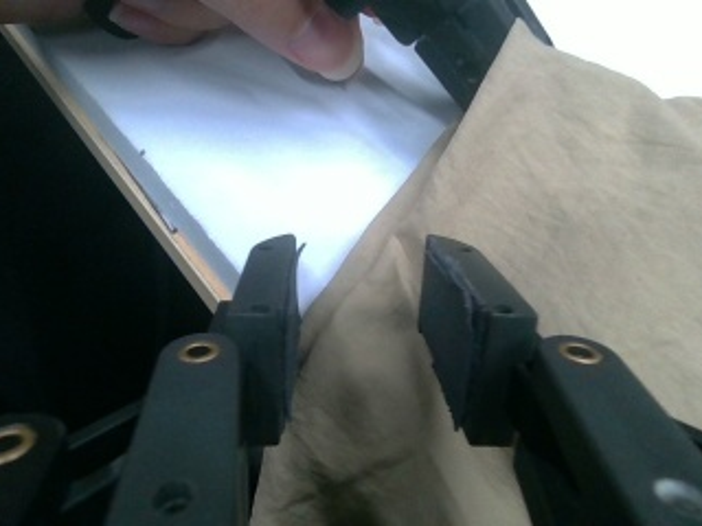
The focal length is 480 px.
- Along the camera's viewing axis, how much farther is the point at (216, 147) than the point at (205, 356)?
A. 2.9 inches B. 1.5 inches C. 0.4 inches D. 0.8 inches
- A
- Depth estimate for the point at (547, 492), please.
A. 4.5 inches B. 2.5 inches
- B
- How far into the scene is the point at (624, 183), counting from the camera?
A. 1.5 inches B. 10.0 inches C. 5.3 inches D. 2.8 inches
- C
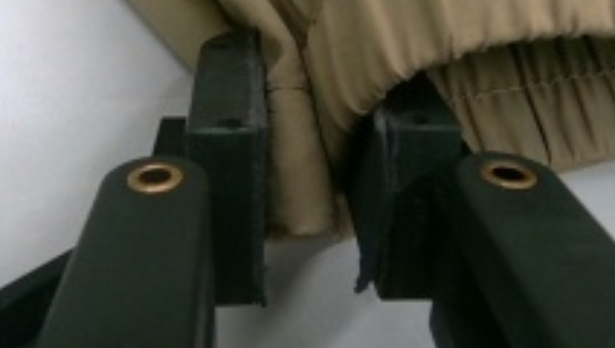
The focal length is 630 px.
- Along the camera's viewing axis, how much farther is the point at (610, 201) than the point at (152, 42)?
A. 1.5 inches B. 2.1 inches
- B
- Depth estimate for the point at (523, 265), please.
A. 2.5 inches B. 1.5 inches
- A
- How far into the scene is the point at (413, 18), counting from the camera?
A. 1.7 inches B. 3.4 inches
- B
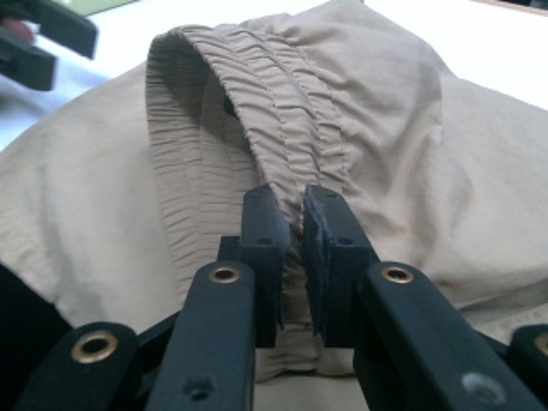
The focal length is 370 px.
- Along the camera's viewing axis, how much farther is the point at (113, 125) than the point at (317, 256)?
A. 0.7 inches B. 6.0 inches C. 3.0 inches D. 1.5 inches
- B
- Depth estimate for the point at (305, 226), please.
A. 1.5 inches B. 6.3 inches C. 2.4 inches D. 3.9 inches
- D
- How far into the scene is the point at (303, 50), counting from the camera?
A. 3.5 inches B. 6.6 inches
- B
